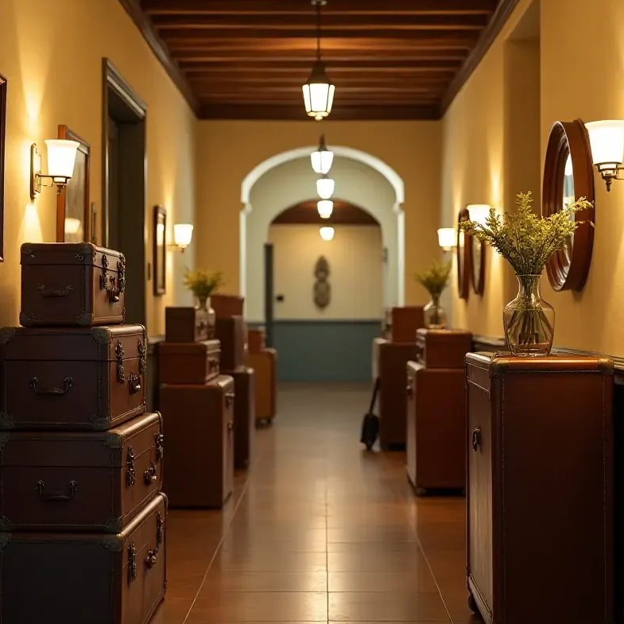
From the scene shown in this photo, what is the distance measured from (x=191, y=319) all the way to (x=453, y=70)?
4358 mm

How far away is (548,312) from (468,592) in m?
1.37

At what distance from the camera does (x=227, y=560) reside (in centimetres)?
561

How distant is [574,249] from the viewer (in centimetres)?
494

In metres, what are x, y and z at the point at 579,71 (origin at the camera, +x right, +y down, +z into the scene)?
(1.28, -1.15, 5.13)

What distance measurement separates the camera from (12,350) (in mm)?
3997

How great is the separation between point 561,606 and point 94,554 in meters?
1.75

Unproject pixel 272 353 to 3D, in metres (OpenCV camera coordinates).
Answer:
(-0.46, 0.48, 12.33)

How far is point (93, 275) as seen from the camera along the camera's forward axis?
13.4 feet

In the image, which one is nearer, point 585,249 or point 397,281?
point 585,249

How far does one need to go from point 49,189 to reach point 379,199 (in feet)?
38.3

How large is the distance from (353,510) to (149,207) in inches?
119

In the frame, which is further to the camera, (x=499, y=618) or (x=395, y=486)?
(x=395, y=486)

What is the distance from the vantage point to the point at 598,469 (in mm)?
4008

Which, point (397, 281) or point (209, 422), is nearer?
point (209, 422)

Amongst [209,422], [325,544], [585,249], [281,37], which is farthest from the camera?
[281,37]

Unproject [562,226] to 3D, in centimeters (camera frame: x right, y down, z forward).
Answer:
(101, -34, 433)

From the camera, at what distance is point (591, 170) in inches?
189

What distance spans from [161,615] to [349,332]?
637 inches

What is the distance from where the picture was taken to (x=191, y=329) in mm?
7309

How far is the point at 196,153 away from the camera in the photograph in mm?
12205

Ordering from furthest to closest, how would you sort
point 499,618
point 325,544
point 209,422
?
point 209,422
point 325,544
point 499,618

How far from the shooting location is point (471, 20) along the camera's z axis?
27.8 ft
